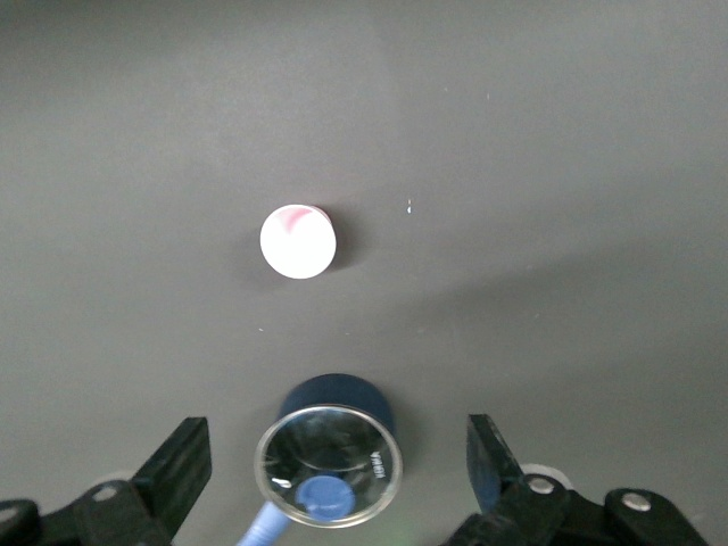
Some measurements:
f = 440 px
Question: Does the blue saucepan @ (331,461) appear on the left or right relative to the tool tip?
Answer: Easy: left.

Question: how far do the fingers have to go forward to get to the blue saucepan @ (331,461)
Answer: Still 33.1 centimeters.

